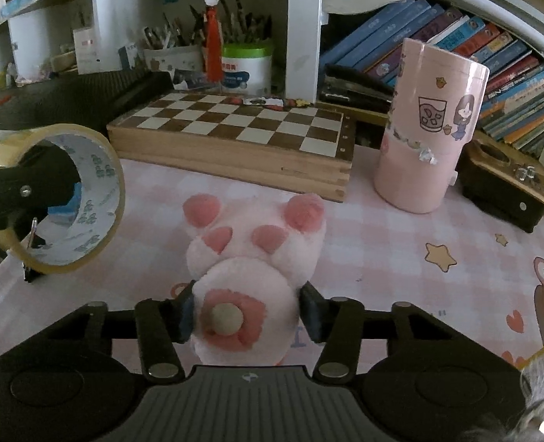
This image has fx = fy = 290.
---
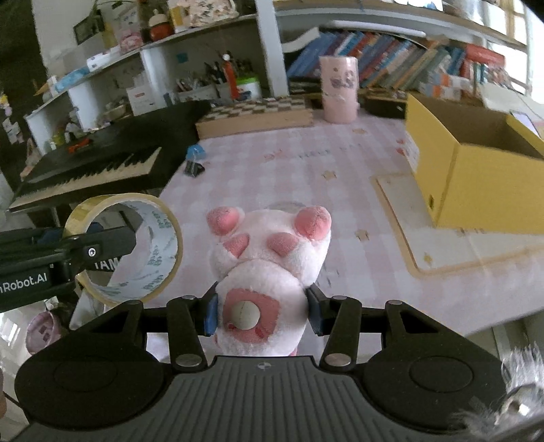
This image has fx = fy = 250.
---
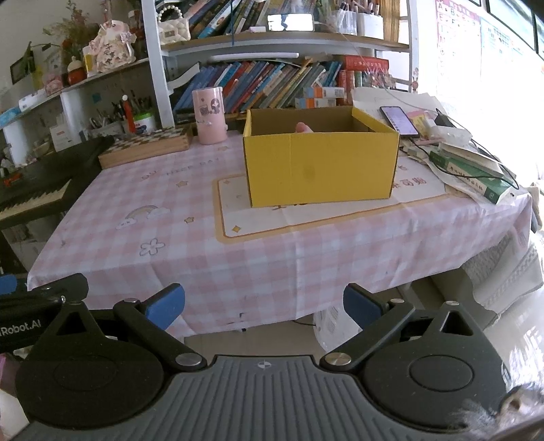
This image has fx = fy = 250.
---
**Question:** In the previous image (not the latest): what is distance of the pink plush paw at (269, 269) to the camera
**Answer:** 4.7 inches

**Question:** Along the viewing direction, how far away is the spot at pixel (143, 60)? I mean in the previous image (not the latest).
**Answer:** 24.8 inches

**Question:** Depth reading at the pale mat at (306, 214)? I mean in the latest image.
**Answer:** 14.9 inches

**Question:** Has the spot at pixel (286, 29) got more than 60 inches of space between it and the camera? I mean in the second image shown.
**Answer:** nope

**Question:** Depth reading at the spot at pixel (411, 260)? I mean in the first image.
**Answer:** 8.8 inches

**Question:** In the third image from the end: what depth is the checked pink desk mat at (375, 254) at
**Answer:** 9.0 inches

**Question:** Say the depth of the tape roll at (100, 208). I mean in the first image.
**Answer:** 6.2 inches

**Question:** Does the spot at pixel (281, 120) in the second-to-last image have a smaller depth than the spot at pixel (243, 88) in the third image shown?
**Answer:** yep

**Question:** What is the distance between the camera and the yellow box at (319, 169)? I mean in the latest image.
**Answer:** 14.2 inches

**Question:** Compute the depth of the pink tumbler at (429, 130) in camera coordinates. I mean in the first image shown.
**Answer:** 8.5 inches

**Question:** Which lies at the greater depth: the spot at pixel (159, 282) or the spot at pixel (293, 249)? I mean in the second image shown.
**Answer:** the spot at pixel (159, 282)

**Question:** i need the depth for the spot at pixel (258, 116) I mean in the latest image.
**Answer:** 19.9 inches

